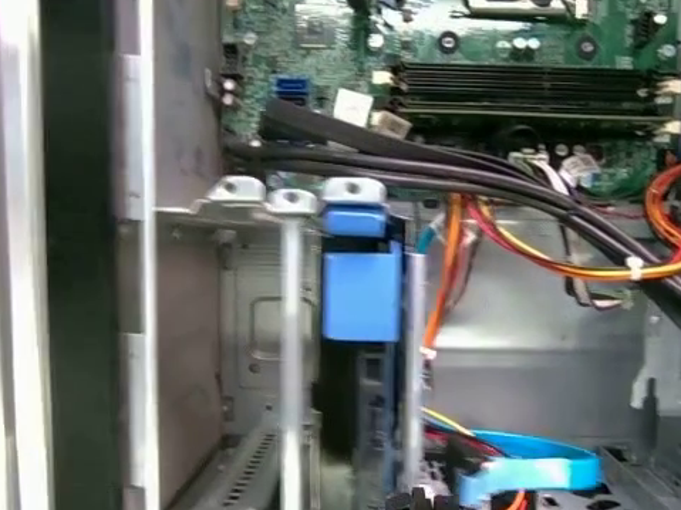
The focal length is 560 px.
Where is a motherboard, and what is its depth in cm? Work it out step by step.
Location: (496, 50)
Edges: (222, 68), (675, 74)
Size in the image = sqrt((675 - 222)**2 + (74 - 68)**2) = 453 px
True size ~ 23.8 cm
Distance from the camera = focal length * true size / size in the image = 560 * 23.8 / 453 = 29.4 cm
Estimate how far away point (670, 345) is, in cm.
27.1
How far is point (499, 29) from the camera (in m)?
0.30
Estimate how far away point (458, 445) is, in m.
0.15
